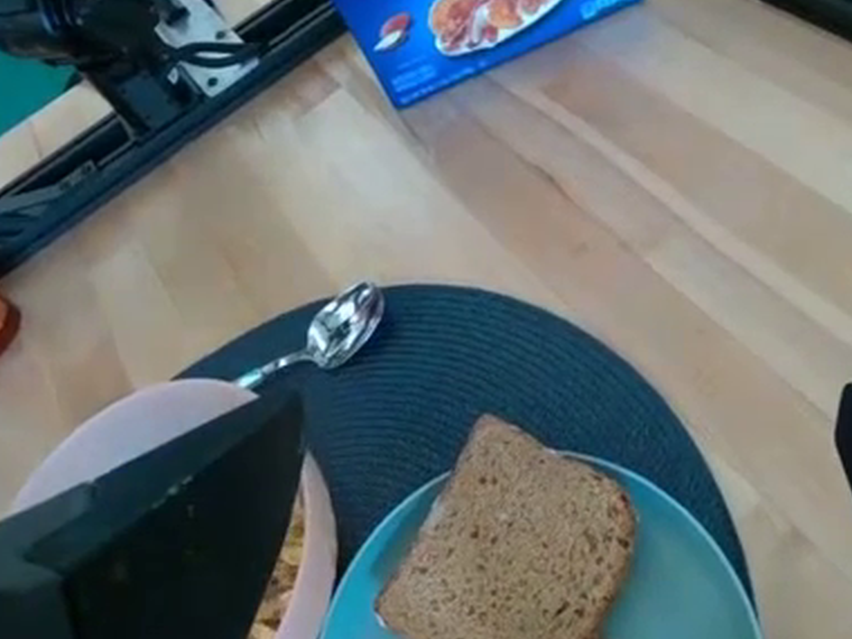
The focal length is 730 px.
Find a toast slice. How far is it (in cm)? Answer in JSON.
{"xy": [507, 581], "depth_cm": 30.8}
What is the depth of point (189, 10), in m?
0.65
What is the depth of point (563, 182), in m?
0.45
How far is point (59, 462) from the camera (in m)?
0.37
